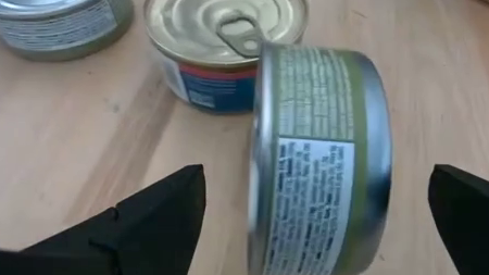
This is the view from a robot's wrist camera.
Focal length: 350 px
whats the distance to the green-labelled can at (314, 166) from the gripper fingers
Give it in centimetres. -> Approximately 1.6 centimetres
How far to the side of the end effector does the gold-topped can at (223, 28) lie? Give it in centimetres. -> 4.0 centimetres left
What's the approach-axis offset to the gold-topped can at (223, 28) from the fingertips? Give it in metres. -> Approximately 0.085 metres
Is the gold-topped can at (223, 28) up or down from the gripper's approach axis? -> Up
